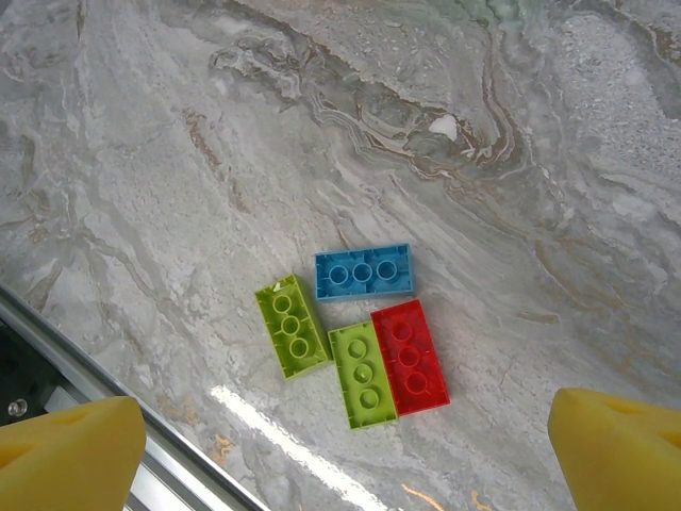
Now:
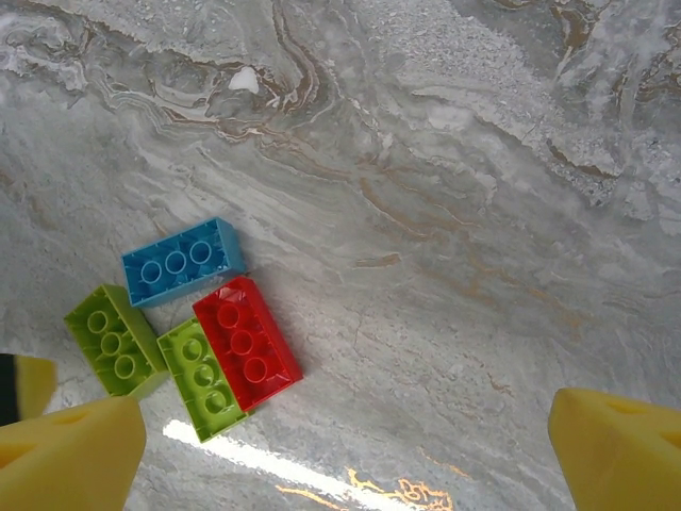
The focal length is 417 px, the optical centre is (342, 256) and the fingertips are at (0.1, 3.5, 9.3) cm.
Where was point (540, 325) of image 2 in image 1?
out of view
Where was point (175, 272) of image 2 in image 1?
[360, 281]
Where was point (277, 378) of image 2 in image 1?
[433, 395]
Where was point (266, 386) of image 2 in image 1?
[421, 399]
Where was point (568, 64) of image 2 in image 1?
out of view
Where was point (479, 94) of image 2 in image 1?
[668, 192]
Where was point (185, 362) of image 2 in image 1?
[348, 358]
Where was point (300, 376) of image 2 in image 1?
[448, 398]
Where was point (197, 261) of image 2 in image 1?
[382, 276]
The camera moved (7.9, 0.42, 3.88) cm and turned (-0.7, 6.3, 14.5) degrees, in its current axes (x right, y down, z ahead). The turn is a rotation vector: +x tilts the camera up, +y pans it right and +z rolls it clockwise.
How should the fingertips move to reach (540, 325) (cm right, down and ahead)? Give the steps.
Match in image 1: out of view, so can't triangulate
Estimated depth ≈ 21.1 cm
Right of the camera = (x - centre x) * depth / focal length = (540 - 342) * 21.1 / 417 = 10.0 cm
Down from the camera = (y - centre y) * depth / focal length = (325 - 256) * 21.1 / 417 = 3.5 cm
From the fingertips = (right, down, depth) - fingertips = (10.0, 3.5, 21.1) - (0.1, 3.5, 9.3) = (9.9, 0.0, 11.8) cm
Would closing now pinch that exact spot? no
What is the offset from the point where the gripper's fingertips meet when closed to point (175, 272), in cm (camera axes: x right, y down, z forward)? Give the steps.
Match in image 1: (360, 281)
Lens distortion: small
Corrected for the turn = (360, 281) rotated by (0.7, -6.3, -14.5) degrees = (320, 276)
Parallax in x = 320 - 175 = 145 px
Pixels from centre = 320 - 342 = -22 px
Depth = (focal length * move right - pixels from centre * move ahead) / parallax = (417 * 7.9 - (-22) * 3.88) / 145 = (3294.3 - (-85.36)) / 145 = 3379.66 / 145 = 23.3 cm
Right of the camera = (x - centre x) * depth / focal length = (175 - 342) * 23.3 / 417 = -9.3 cm
Down from the camera = (y - centre y) * depth / focal length = (272 - 256) * 23.3 / 417 = 0.9 cm
From the fingertips = (right, down, depth) - fingertips = (-9.3, 0.9, 23.3) - (0.1, 3.5, 9.3) = (-9.4, -2.6, 14.0) cm
Would closing now pinch that exact spot? no
